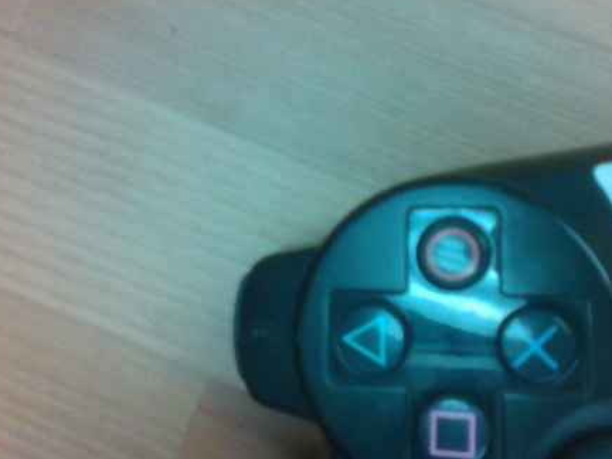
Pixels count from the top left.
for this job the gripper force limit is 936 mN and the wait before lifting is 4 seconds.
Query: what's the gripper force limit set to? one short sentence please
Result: the gripper force limit is 936 mN.
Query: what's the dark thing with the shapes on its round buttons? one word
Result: gamepad
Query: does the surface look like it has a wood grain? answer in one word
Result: yes
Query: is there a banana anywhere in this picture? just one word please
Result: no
Query: Is the spot at pixel 170,391 in front of the spot at pixel 580,315, as seen from the camera?
Result: No.
Query: How far into the scene is the gamepad at 506,347, counting from the camera?
Result: 117 mm.
